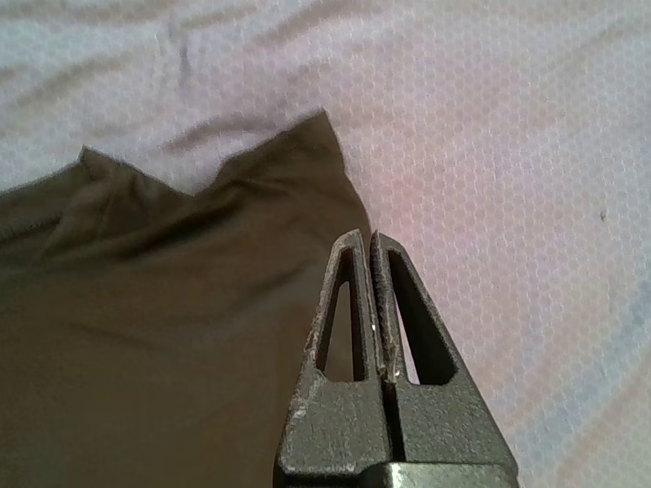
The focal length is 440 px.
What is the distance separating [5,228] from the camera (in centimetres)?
25.4

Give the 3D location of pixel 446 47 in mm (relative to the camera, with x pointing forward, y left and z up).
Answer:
(300, -83, 137)

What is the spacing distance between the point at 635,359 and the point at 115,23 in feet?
1.316

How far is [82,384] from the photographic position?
0.793 ft

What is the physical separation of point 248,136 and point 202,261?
8.6cm

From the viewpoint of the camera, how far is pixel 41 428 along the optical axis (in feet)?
0.779

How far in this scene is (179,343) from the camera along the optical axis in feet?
0.823

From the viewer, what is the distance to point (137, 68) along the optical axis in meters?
0.276

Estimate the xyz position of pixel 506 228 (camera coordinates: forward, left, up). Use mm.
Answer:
(287, -120, 11)

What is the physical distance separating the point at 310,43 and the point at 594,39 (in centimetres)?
20.7

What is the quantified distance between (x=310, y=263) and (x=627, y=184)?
0.746ft

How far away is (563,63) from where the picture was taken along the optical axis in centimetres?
30.8

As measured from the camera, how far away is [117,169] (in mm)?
267

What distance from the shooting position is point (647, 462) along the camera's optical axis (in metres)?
0.276

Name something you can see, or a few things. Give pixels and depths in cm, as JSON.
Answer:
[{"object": "sheet", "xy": [539, 169], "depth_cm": 29.5}]
